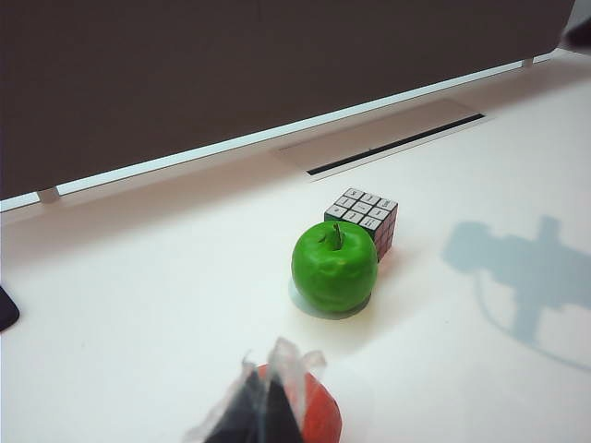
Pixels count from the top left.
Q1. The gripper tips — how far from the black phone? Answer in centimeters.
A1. 39.2 cm

